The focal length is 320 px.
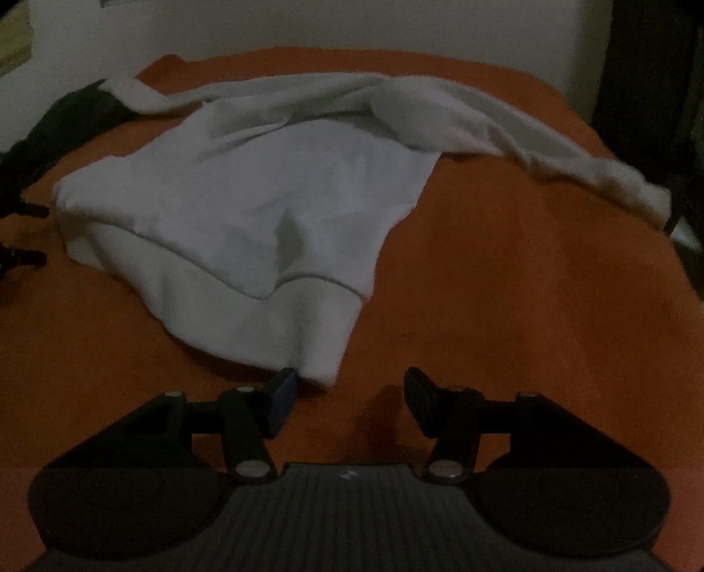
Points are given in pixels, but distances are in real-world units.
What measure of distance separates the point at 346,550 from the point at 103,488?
47 mm

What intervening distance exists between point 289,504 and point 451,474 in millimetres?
30

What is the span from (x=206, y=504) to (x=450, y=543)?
0.039 meters

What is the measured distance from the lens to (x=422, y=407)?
0.107 metres

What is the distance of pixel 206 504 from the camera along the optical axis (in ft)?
0.138

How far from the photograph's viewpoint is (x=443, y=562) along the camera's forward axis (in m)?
0.032

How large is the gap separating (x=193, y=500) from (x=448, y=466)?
0.156ft

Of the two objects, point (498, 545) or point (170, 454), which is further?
point (170, 454)

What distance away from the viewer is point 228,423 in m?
0.075

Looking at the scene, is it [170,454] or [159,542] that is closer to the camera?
[159,542]

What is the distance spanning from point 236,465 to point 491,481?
0.163 ft

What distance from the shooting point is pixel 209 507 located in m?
0.041

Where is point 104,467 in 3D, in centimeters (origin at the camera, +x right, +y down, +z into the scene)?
(-5.0, 3.4, 4.5)

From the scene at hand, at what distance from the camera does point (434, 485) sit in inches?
1.95

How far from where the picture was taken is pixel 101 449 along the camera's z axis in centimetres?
5.0

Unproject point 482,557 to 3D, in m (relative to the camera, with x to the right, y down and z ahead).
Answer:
(0.018, 0.036, 0.032)

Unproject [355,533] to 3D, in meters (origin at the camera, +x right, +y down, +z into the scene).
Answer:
(0.001, 0.035, 0.039)

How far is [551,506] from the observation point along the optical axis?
3.9 cm

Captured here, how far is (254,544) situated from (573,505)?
0.053 m

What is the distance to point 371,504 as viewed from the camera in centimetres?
4.5
